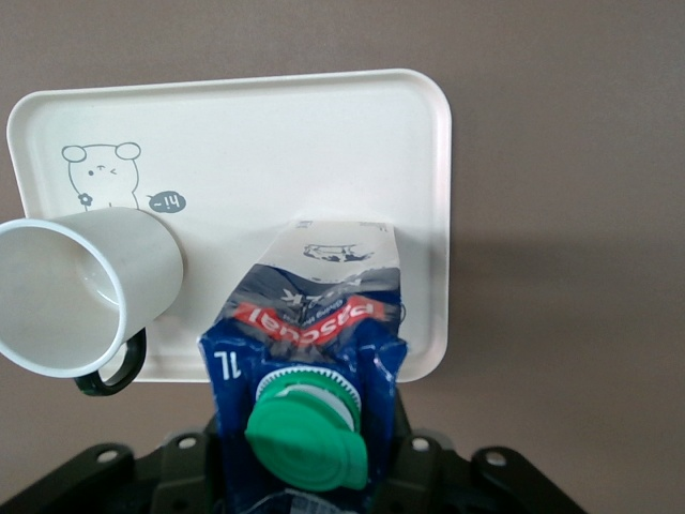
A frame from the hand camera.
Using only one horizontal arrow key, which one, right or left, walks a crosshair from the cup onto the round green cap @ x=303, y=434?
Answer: right
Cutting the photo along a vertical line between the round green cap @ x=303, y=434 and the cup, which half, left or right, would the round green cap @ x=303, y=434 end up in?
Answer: right
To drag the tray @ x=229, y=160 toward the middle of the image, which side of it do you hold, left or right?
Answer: right
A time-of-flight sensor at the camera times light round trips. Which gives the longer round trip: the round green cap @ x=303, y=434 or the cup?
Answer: the cup
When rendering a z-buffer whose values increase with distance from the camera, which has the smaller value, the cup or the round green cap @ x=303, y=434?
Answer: the round green cap
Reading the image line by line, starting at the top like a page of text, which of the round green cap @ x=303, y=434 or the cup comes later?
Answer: the round green cap
